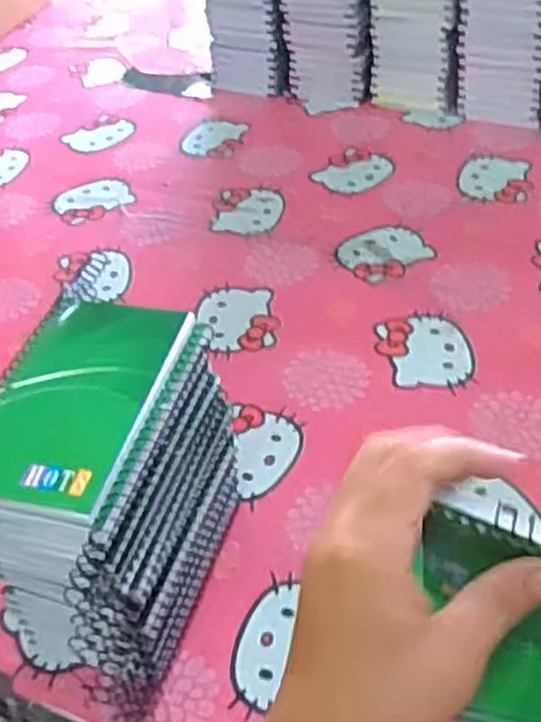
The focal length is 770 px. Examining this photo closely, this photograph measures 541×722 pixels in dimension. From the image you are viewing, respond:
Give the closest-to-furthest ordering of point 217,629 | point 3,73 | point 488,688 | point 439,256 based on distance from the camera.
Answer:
point 488,688, point 217,629, point 439,256, point 3,73

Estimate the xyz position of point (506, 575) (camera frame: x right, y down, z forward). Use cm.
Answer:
(8.4, 7.6, 27.5)

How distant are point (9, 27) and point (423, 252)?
2.577ft

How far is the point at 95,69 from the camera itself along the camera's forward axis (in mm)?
1050

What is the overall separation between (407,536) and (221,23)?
0.79 m

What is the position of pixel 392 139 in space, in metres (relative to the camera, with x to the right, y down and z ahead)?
(0.135, -0.246, 0.843)

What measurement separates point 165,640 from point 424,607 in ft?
0.77

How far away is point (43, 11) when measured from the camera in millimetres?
1199

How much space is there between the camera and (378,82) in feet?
2.89

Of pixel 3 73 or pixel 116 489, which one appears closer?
pixel 116 489

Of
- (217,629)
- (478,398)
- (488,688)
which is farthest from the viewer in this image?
(478,398)

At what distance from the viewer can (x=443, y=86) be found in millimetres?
843

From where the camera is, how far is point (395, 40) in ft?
2.73

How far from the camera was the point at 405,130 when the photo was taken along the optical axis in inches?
33.49

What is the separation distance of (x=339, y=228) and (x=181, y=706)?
1.474ft

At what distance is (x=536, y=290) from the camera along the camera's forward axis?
2.144 ft

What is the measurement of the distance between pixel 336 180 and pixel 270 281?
0.542 ft

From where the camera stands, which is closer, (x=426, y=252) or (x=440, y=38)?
(x=426, y=252)

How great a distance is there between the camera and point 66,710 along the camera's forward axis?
457 mm

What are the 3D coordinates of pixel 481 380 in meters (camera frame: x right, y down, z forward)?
(0.163, 0.015, 0.593)

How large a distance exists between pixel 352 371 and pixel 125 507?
0.29 meters

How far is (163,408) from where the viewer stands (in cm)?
39.4

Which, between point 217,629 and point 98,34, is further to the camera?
point 98,34
